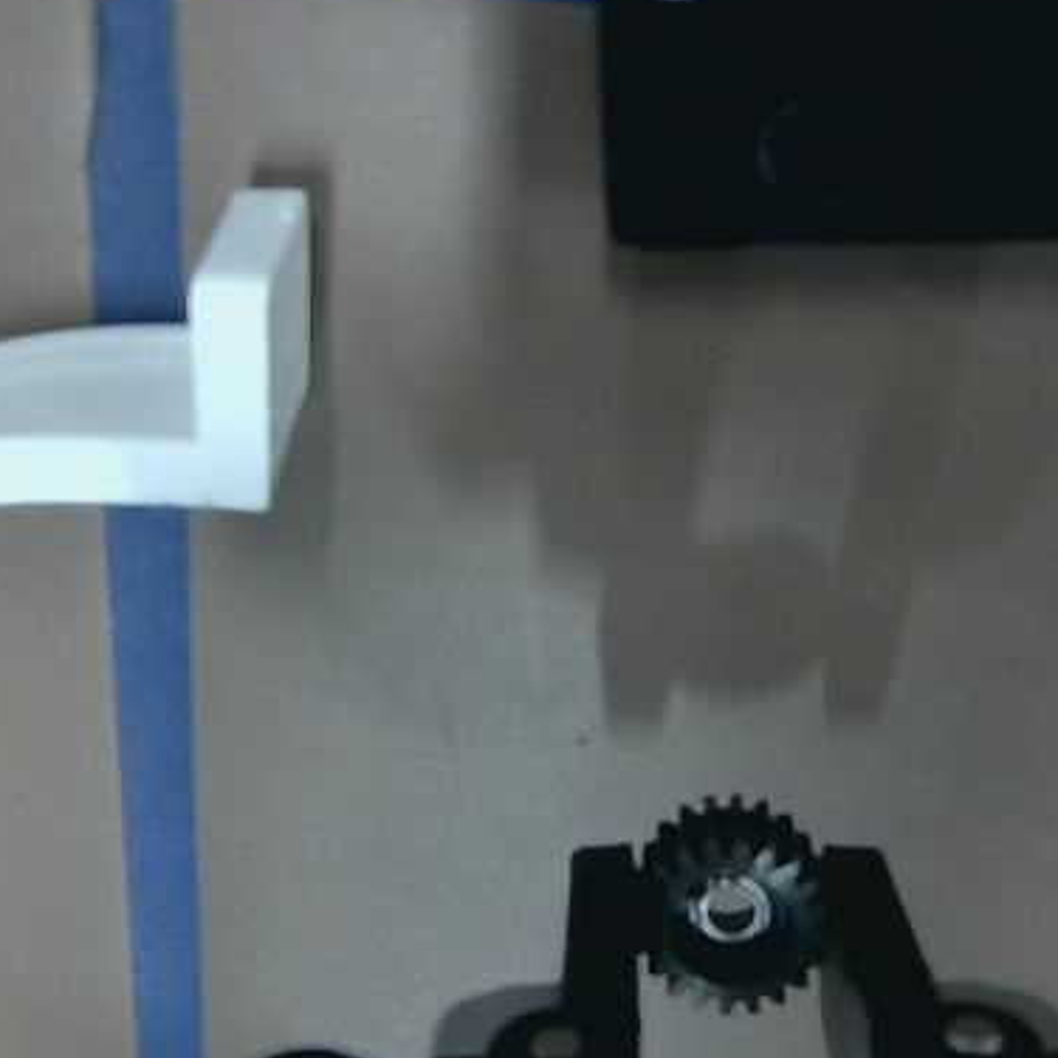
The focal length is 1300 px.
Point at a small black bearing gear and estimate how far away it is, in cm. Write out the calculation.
Pixel: (734, 870)
Opposite edges: (728, 804), (740, 1004)
Apparent size = √((740 − 728)² + (1004 − 804)²) = 200 px
Physical size ≈ 2.2 cm
Depth = focal length × physical size ÷ apparent size = 1300 × 2.2 ÷ 200 = 14.3 cm
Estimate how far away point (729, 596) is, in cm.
16.4
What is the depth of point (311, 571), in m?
0.161
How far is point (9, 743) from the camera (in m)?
0.173
